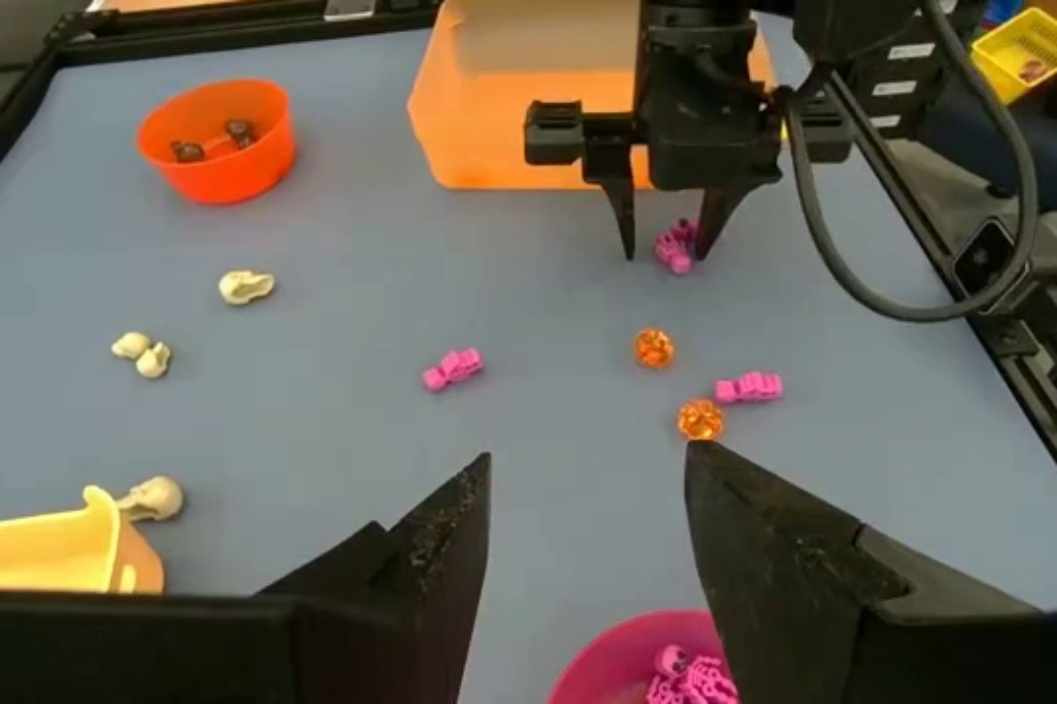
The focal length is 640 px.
The estimated width of the red bowl is 0.113 metres.
